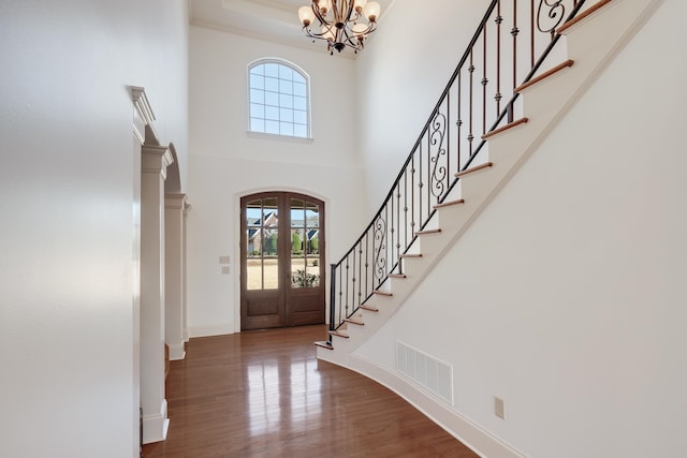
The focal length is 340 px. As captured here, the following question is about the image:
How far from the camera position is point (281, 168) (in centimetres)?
630

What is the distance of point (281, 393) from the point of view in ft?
11.4

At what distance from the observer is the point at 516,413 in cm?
213

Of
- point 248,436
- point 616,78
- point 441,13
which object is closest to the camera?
point 616,78

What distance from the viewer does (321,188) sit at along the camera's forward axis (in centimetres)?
655

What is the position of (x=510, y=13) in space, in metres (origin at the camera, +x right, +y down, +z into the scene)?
(1.72, -2.22, 3.51)

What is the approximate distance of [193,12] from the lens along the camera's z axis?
5.67 metres

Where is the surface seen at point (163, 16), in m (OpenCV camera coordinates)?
(-1.31, -1.55, 2.48)

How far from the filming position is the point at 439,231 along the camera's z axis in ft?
9.05

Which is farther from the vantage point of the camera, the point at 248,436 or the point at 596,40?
the point at 248,436

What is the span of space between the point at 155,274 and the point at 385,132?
15.0ft

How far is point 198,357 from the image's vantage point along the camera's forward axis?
4.60m

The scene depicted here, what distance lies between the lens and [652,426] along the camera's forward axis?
4.86 ft

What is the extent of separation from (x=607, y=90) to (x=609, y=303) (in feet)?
3.36

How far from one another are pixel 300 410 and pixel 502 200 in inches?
98.1

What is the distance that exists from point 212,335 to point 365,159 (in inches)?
167

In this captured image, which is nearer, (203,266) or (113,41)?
(113,41)

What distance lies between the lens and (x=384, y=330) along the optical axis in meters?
3.64

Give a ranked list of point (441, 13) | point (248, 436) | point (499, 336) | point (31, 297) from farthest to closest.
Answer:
point (441, 13) → point (248, 436) → point (499, 336) → point (31, 297)

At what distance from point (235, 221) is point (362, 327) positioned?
3.19 meters

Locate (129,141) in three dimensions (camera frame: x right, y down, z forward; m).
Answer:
(-0.96, -0.39, 1.52)

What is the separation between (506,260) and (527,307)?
315mm
